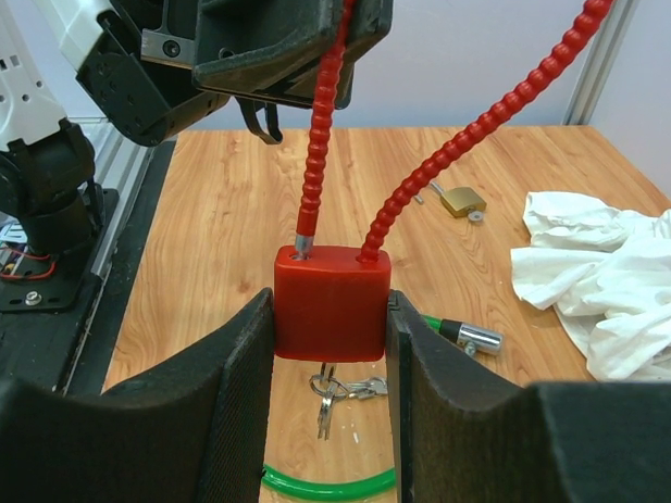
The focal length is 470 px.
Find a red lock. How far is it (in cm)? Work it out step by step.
Pixel: (328, 288)
Edges: (331, 362), (333, 247)
Size in the image = √((333 − 331)² + (362 − 247)²) = 115 px
Actual size ≈ 3.4 cm
Distance from the camera = focal length × actual size ÷ size in the image = 470 × 3.4 ÷ 115 = 13.9 cm
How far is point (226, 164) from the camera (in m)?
0.672
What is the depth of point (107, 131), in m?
0.721
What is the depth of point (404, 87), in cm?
77.0
